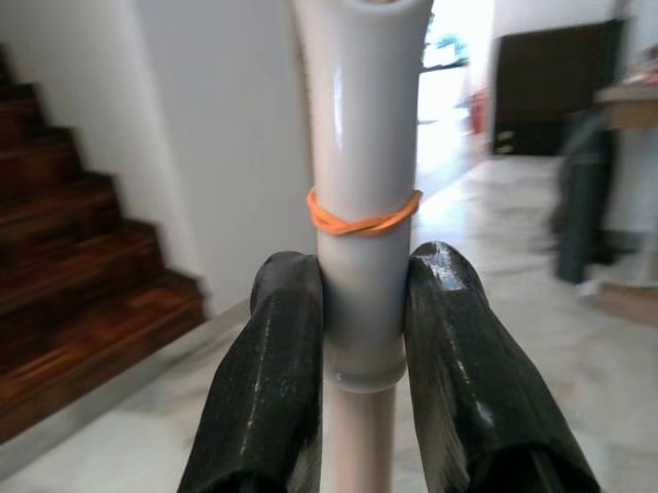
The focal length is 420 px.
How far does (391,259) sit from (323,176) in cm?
2.1

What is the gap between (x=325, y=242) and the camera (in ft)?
0.28

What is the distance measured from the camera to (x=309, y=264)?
3.58 inches

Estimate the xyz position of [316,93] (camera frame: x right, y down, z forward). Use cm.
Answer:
(-0.3, -2.7, 7.4)

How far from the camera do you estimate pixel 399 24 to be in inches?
2.54

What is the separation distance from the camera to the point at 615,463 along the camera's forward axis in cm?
91.2

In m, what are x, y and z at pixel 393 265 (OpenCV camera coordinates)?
(0.012, 0.004, 0.085)

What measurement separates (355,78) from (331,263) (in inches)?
1.42

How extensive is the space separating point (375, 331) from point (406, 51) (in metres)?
0.06

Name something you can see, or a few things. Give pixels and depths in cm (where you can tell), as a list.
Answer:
- orange rubber band (355, 226)
- round white broom handle (360, 154): 7.4 cm

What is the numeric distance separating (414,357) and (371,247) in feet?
0.07

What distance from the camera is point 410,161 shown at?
0.08m

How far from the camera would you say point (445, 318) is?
0.07 meters

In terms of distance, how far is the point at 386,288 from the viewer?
3.42 inches

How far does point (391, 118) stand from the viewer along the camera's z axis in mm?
71
